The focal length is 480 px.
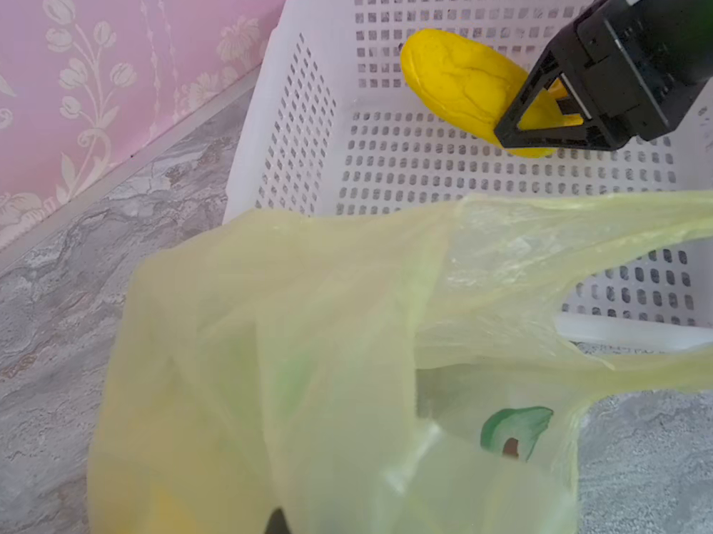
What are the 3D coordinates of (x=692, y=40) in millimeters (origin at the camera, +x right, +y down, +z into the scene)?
(153, -97, 237)

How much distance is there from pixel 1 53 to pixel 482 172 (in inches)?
15.37

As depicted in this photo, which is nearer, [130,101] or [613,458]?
[613,458]

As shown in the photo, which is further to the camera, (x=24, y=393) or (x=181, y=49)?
(x=181, y=49)

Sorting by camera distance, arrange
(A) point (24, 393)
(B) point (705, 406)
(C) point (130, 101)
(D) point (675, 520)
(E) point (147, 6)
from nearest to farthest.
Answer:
1. (D) point (675, 520)
2. (B) point (705, 406)
3. (A) point (24, 393)
4. (E) point (147, 6)
5. (C) point (130, 101)

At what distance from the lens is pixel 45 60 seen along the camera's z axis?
36.4 cm

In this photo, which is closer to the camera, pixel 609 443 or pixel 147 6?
pixel 609 443

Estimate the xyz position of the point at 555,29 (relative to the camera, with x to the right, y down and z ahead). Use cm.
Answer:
(15.0, -17.1, 38.4)

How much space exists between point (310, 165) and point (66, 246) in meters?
0.244

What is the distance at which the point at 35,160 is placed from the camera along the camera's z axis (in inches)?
16.25

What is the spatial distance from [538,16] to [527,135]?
12.1cm

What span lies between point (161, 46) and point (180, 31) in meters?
0.023

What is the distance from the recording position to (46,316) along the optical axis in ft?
1.299

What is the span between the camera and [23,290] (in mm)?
409

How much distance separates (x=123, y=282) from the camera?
1.322 feet

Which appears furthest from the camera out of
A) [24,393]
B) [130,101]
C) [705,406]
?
[130,101]

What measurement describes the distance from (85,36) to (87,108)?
64 mm

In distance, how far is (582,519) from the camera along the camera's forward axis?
31.1 cm

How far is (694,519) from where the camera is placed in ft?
1.009

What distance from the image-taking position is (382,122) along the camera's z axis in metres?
0.438

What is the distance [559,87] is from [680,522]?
25.6 cm

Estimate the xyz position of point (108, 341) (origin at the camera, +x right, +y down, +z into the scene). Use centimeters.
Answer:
(-20.8, 5.8, 38.1)

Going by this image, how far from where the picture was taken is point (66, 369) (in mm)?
374
